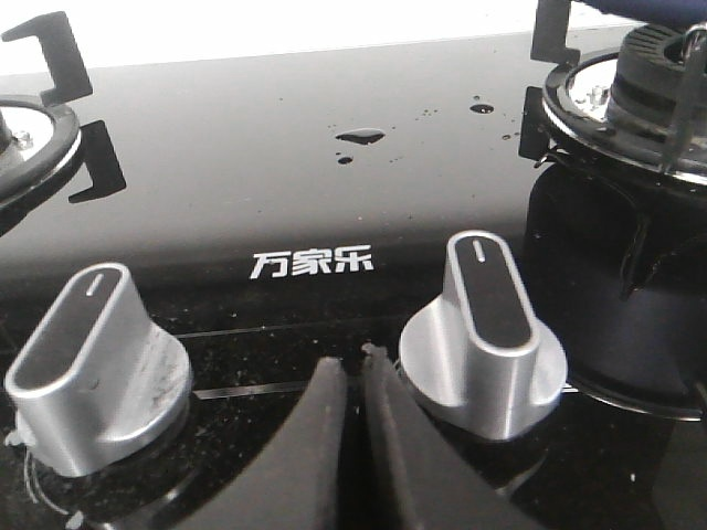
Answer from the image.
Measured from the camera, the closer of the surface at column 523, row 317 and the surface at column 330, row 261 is the surface at column 523, row 317.
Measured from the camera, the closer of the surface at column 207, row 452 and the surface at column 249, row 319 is the surface at column 207, row 452.
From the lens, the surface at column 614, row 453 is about 0.140 meters away.
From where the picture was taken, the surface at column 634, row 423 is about 0.146 meters away.
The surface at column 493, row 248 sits 0.152 meters from the camera.
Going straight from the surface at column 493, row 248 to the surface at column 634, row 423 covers 0.059 meters.
